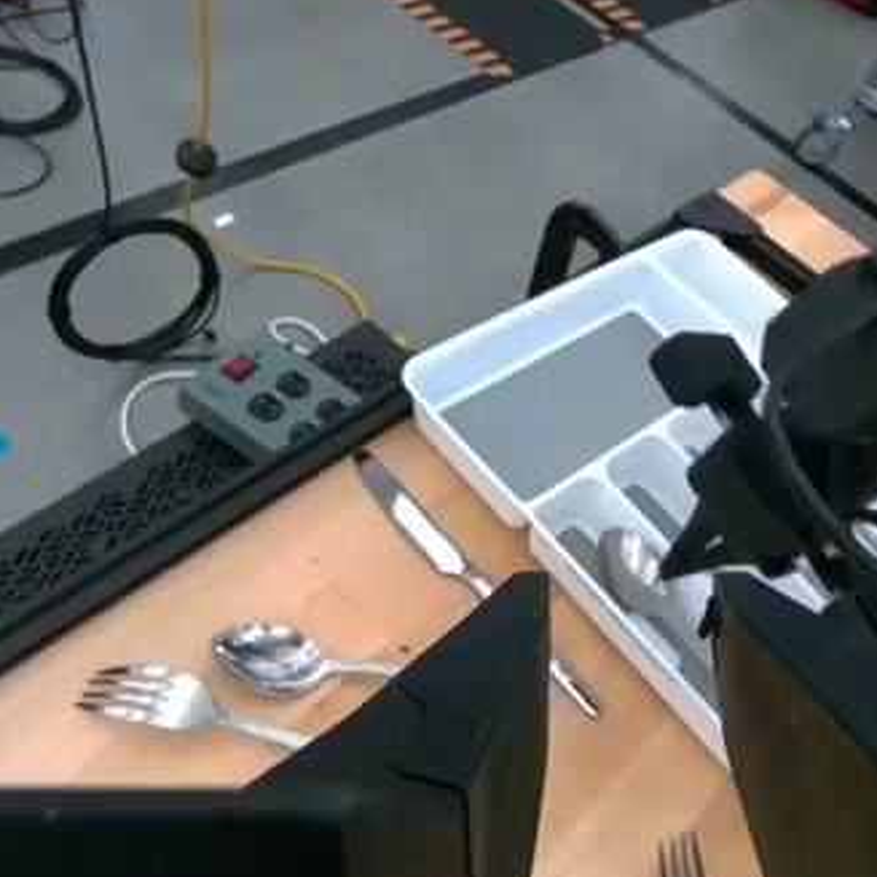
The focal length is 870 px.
Find the gripper-frame vertical offset from the pointing axis to the fork seen at (154, 695).
down by 203 mm
Relative to the TCP, is the spoon seen at (266, 653) off to the right?
no
Tell me whether the fork seen at (154, 695) is left or right of the end effector.
left
How far does the arm still need to advance before the fingertips are even with the spoon seen at (266, 653)?
roughly 296 mm
How much do I need to move up or down, in my own frame, to center the gripper on the spoon seen at (266, 653)?
down by 192 mm
